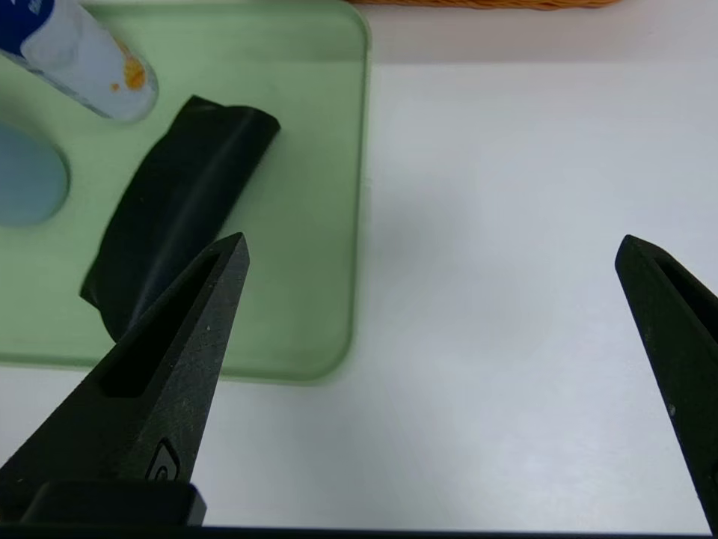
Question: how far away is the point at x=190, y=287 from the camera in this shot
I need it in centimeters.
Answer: I'd say 9.8 centimeters.

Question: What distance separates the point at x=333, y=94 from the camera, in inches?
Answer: Somewhere near 13.8 inches.

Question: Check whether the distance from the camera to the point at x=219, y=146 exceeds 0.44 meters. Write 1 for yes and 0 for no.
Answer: 0

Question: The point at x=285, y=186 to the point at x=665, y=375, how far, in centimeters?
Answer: My estimate is 28.9 centimeters.

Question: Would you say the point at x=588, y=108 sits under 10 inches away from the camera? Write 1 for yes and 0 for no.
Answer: 0

